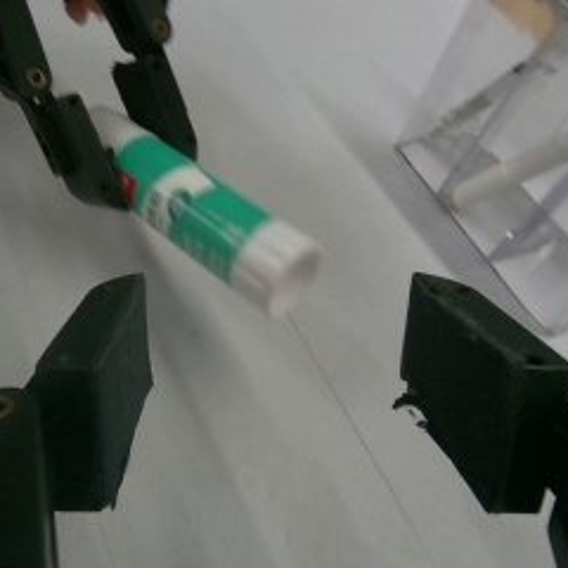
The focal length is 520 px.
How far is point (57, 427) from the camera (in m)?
0.07
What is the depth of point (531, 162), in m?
0.21
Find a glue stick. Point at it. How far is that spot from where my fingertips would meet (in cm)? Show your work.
Where the fingertips would meet: at (271, 313), depth ≈ 11.2 cm
Glue stick: at (254, 252), depth ≈ 14.9 cm
Ahead = object depth - fingertip depth = 14.9 - 11.2 = 3.7 cm
Right of the fingertips ≈ -0.2 cm
Down from the fingertips ≈ -1.6 cm
Straight-line distance = sqrt(ahead^2 + right^2 + down^2) = sqrt(3.7^2 + (-0.2)^2 + (-1.6)^2) = 4.0 cm
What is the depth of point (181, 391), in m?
0.18
